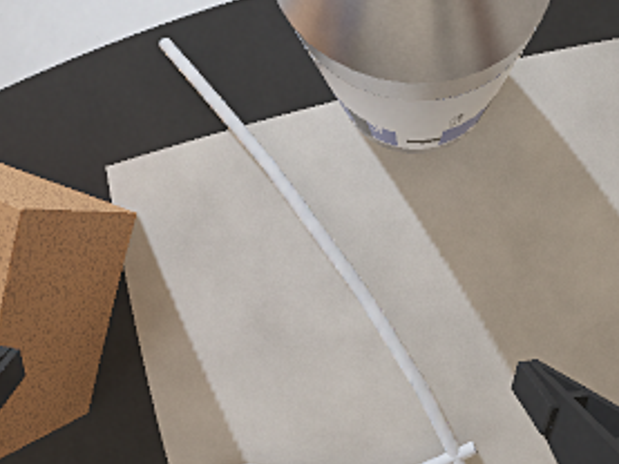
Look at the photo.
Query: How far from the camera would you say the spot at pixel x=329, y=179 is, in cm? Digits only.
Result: 21.9
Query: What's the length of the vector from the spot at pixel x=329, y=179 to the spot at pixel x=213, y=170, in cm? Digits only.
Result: 5.2
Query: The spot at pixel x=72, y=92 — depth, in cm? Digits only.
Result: 24.4
